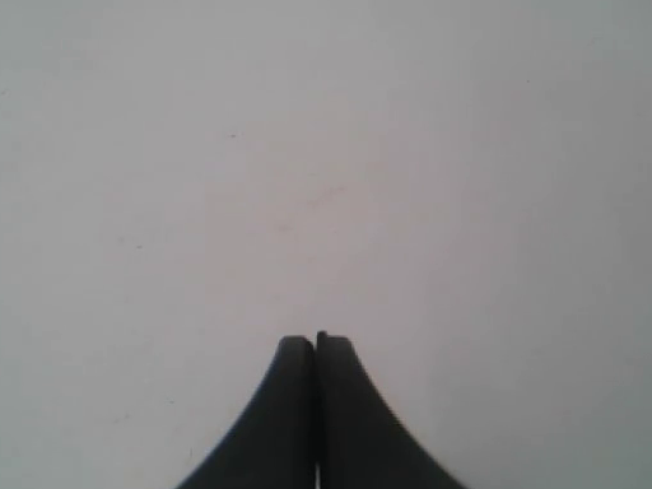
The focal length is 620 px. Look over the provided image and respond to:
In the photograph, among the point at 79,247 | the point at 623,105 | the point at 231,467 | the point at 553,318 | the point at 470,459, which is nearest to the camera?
the point at 231,467

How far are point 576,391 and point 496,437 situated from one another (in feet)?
0.12

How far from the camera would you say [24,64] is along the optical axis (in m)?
0.41

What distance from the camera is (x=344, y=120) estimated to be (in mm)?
357

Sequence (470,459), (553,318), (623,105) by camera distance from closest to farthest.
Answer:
(470,459)
(553,318)
(623,105)

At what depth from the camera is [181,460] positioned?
24.5 cm

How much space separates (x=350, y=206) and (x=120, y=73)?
0.19 meters

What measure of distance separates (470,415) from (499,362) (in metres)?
0.03

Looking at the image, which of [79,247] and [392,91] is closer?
[79,247]

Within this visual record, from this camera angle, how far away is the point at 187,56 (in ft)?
1.32

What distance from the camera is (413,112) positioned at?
0.36 m

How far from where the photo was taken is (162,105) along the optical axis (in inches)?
14.77

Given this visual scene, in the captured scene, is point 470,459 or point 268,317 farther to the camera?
point 268,317

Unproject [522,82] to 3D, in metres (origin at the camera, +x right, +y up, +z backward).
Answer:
(0.114, 0.094, -0.365)

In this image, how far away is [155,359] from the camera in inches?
10.57

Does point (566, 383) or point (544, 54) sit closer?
point (566, 383)

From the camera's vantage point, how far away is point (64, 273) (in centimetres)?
30.0

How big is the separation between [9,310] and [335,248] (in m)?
0.15

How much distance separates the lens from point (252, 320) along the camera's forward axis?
279 millimetres

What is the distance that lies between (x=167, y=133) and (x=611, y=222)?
240mm

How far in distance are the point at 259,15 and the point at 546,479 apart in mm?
330

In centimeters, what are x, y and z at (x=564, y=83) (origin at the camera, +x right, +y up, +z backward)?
(13.6, 9.2, -36.1)

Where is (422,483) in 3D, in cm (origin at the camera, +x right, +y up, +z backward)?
(1.1, -2.6, -7.2)
